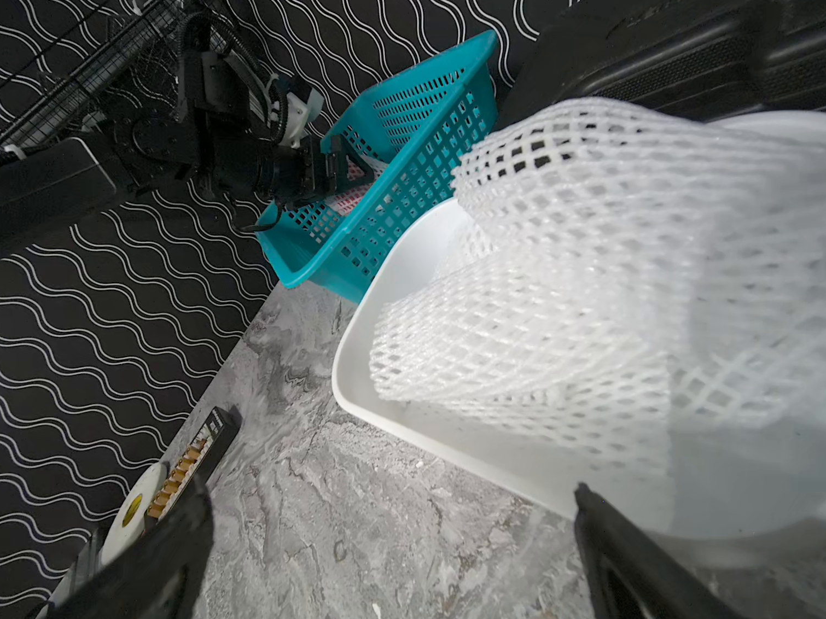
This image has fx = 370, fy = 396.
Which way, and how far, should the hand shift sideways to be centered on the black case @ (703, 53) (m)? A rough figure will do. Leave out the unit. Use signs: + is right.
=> 0.17
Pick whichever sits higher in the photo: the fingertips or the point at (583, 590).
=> the fingertips
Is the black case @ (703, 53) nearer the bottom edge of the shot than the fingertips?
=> no
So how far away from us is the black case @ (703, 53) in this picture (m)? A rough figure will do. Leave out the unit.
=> 0.20
